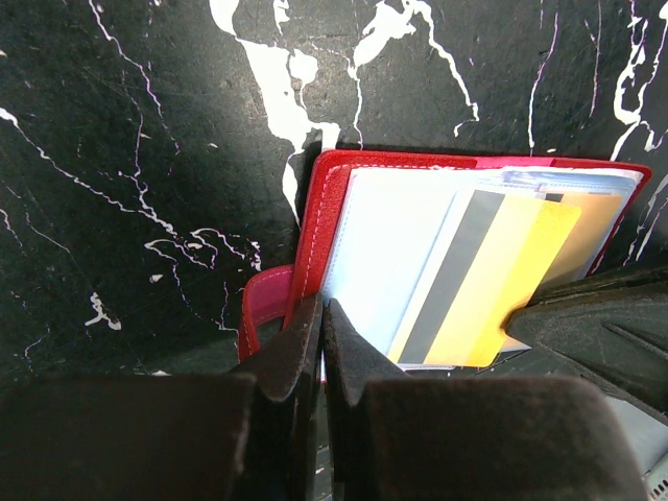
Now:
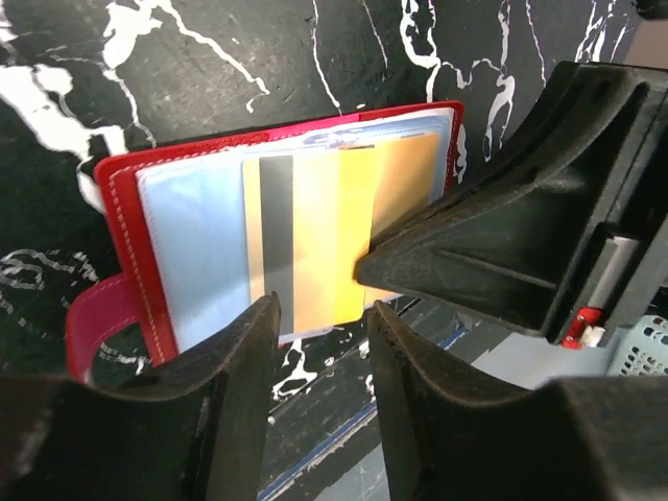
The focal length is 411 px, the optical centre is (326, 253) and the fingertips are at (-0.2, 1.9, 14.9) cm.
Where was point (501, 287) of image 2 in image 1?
[664, 379]
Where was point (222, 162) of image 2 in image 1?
[426, 180]
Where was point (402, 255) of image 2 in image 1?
[567, 319]
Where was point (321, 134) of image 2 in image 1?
[516, 171]
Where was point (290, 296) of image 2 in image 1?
[436, 330]
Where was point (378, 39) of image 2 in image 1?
[595, 85]
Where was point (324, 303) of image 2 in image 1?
[463, 343]
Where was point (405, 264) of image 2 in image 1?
[566, 328]
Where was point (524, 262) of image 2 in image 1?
out of view
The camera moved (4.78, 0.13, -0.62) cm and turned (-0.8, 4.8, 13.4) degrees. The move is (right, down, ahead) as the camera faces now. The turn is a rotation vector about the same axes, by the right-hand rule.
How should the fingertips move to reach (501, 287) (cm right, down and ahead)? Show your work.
In image 1: (664, 379)
Lens distortion: small
With the camera's turn undone = (664, 379) rotated by (0.8, -4.8, -13.4) degrees = (627, 293)
Parallax in x = 627 - 501 = 126 px
Pixels from centre = 627 - 326 = 301 px
Depth = (focal length * move right - pixels from centre * move ahead) / parallax = (411 * 4.78 - 301 * (-0.62)) / 126 = (1964.58 - (-186.62)) / 126 = 2151.2 / 126 = 17.1 cm
Right of the camera = (x - centre x) * depth / focal length = (501 - 326) * 17.1 / 411 = 7.3 cm
Down from the camera = (y - centre y) * depth / focal length = (287 - 253) * 17.1 / 411 = 1.4 cm
From the fingertips = (right, down, depth) - fingertips = (7.3, 1.4, 17.1) - (-0.2, 1.9, 14.9) = (7.5, -0.5, 2.2) cm
Is that point where the fingertips would close? no
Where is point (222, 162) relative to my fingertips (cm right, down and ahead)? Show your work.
In image 1: (426, 180)
Lens distortion: small
With the camera's turn undone = (426, 180) rotated by (0.8, -4.8, -13.4) degrees = (371, 158)
Parallax in x = 371 - 222 = 149 px
Pixels from centre = 371 - 326 = 45 px
Depth = (focal length * move right - pixels from centre * move ahead) / parallax = (411 * 4.78 - 45 * (-0.62)) / 149 = (1964.58 - (-27.9)) / 149 = 1992.48 / 149 = 13.4 cm
Right of the camera = (x - centre x) * depth / focal length = (222 - 326) * 13.4 / 411 = -3.4 cm
Down from the camera = (y - centre y) * depth / focal length = (162 - 253) * 13.4 / 411 = -3.0 cm
From the fingertips = (right, down, depth) - fingertips = (-3.4, -3.0, 13.4) - (-0.2, 1.9, 14.9) = (-3.2, -4.9, -1.5) cm
Is that point where the fingertips would close? no
